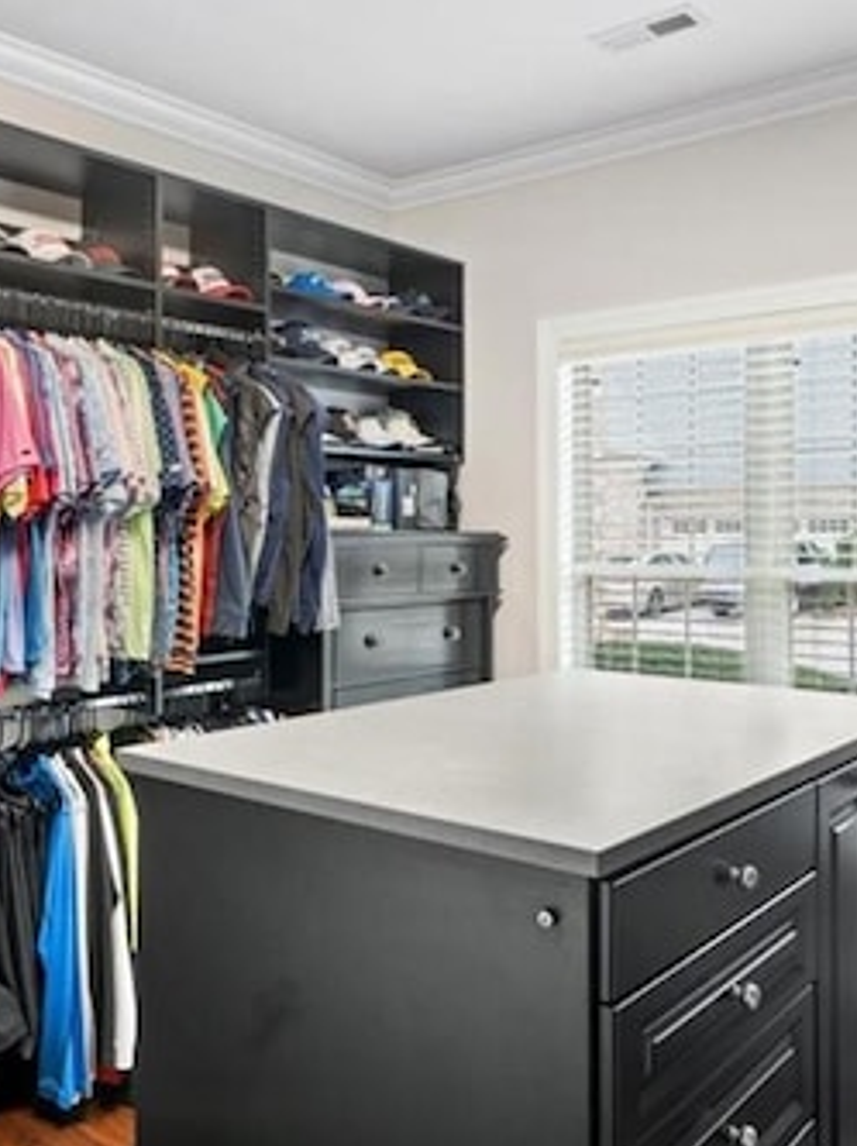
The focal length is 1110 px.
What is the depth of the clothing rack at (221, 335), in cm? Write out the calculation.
Edge pixels: (163, 333), (268, 347)
Actual span ≈ 32.2 cm
Span in pixels = √((268 - 163)² + (347 - 333)²) = 106 px
Depth = focal length · actual span / span in pixels = 1110 · 32.2 / 106 = 337.2 cm
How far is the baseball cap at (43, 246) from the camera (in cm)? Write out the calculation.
Edge pixels: (4, 242), (91, 260)
Actual span ≈ 22.9 cm
Span in pixels = √((91 - 4)² + (260 - 242)²) = 89 px
Depth = focal length · actual span / span in pixels = 1110 · 22.9 / 89 = 285.6 cm
